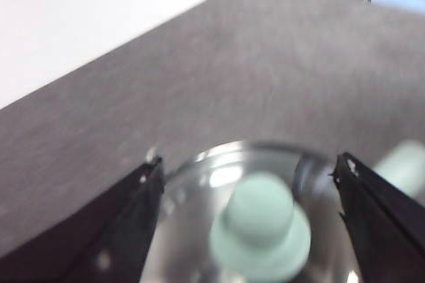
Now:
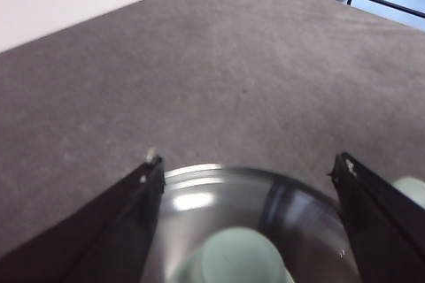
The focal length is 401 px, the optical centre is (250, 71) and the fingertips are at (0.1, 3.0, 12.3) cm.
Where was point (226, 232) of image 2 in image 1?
[252, 181]
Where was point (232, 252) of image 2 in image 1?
[257, 194]
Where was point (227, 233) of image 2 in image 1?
[252, 182]
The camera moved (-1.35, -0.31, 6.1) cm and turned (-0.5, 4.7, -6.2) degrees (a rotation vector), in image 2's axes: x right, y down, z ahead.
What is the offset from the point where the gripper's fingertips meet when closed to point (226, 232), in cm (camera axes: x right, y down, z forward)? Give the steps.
Same point in image 1: (252, 181)
Lens distortion: small
With the camera's turn undone = (252, 181) rotated by (0.5, -4.7, 6.2) degrees = (207, 175)
Disparity in y = 175 - 232 = -57 px
Pixels from centre = 175 - 71 = 104 px
Depth = (focal length · move down - pixels from centre · move ahead) / disparity = (401 · (-0.31) - 104 · 6.1) / (-57) = (-124.31 - 634.4) / (-57) = -758.71 / (-57) = 13.3 cm
Right of the camera = (x - centre x) · depth / focal length = (226 - 250) · 13.3 / 401 = -0.8 cm
Down from the camera = (y - centre y) · depth / focal length = (232 - 71) · 13.3 / 401 = 5.3 cm
From the fingertips = (right, down, depth) - fingertips = (-0.8, 5.3, 13.3) - (0.1, 3.0, 12.3) = (-0.9, 2.3, 1.0) cm
Between the fingers? no
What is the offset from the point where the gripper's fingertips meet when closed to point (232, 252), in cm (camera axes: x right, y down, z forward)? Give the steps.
Same point in image 1: (257, 194)
Lens distortion: small
With the camera's turn undone = (257, 194) rotated by (0.5, -4.7, 6.2) degrees = (211, 189)
Disparity in y = 189 - 252 = -63 px
Pixels from centre = 189 - 71 = 118 px
Depth = (focal length · move down - pixels from centre · move ahead) / disparity = (401 · (-0.31) - 118 · 6.1) / (-63) = (-124.31 - 719.8) / (-63) = -844.11 / (-63) = 13.4 cm
Right of the camera = (x - centre x) · depth / focal length = (232 - 250) · 13.4 / 401 = -0.6 cm
Down from the camera = (y - centre y) · depth / focal length = (252 - 71) · 13.4 / 401 = 6.0 cm
From the fingertips = (right, down, depth) - fingertips = (-0.6, 6.0, 13.4) - (0.1, 3.0, 12.3) = (-0.7, 3.0, 1.1) cm
Between the fingers? no
